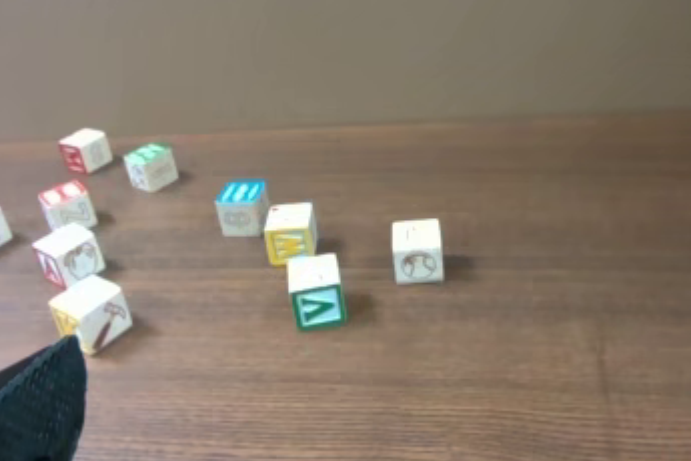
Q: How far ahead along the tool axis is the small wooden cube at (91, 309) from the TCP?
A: 8.7 inches.
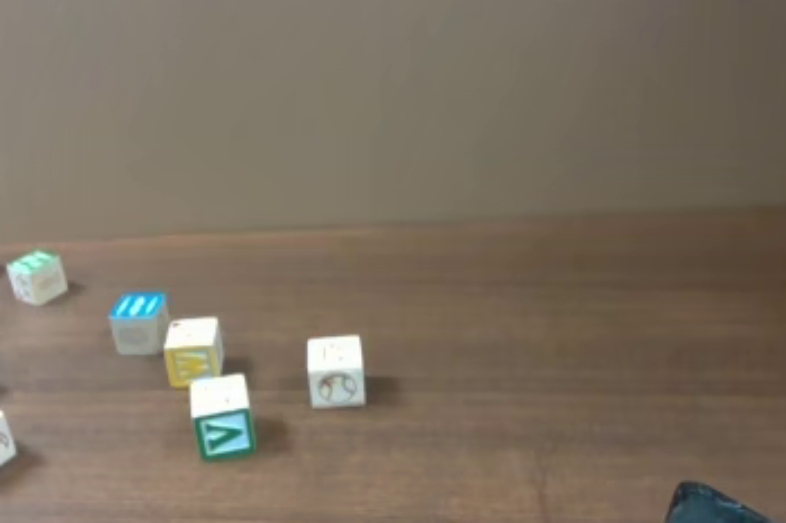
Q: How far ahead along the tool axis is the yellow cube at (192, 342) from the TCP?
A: 11.6 inches.
